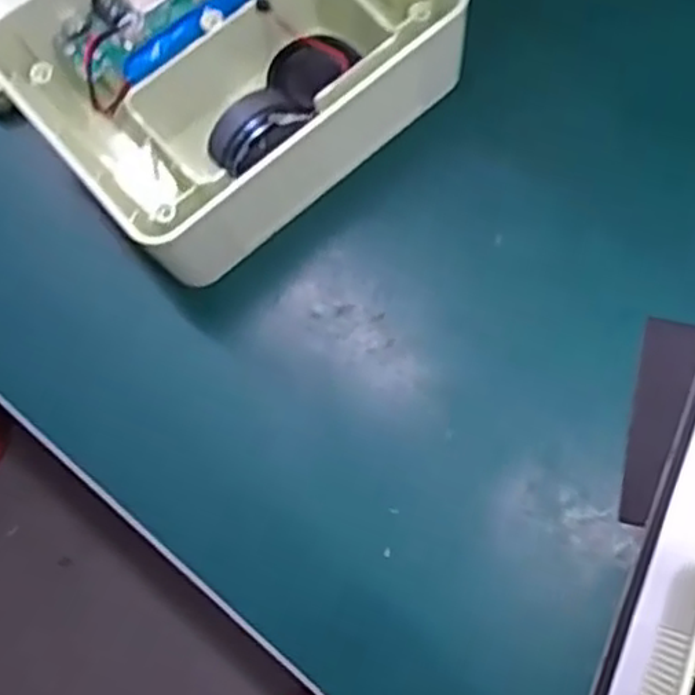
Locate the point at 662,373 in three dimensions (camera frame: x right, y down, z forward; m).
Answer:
(0.112, 0.009, 0.285)

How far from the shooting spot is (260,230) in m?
0.309

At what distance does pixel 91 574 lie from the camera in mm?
1299

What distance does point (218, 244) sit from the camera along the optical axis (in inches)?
11.58

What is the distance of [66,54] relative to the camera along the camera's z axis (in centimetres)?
31.5

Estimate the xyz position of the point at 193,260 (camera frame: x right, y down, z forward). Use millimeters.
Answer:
(-52, -30, 292)

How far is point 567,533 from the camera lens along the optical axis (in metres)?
0.393

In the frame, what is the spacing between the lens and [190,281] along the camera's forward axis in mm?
311

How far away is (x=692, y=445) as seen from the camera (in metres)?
0.279

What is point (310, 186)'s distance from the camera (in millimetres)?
310

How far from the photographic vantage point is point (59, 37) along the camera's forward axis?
311 millimetres

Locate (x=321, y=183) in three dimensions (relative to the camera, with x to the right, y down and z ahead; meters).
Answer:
(-0.009, -0.061, 0.314)
